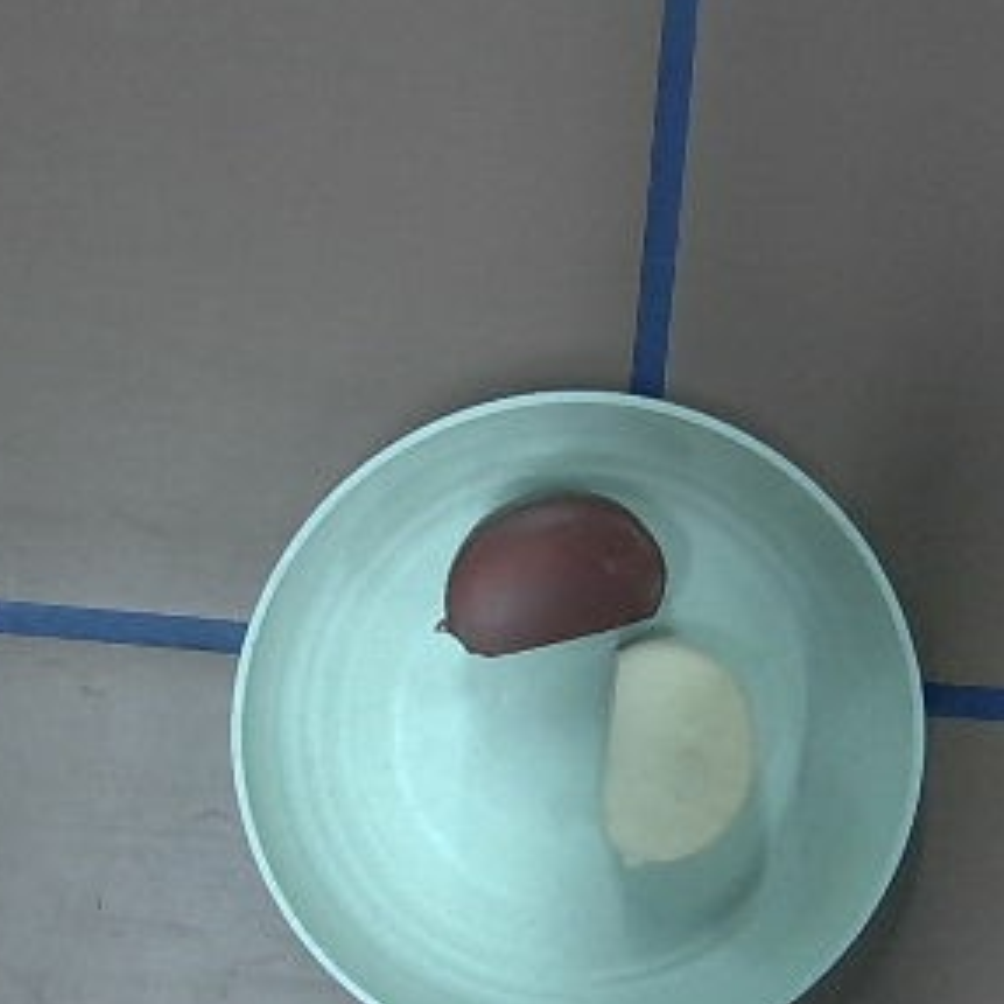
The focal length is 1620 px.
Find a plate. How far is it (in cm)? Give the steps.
Position in the image: (418, 774)
Opposite edges: (232, 732), (921, 732)
Span in the image = 921 − 232 = 689 px
Actual span ≈ 20.0 cm
Distance = focal length × actual span / span in the image = 1620 × 20.0 / 689 = 47.0 cm
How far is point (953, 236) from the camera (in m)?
0.475
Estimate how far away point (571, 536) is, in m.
0.447
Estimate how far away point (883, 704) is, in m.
0.473
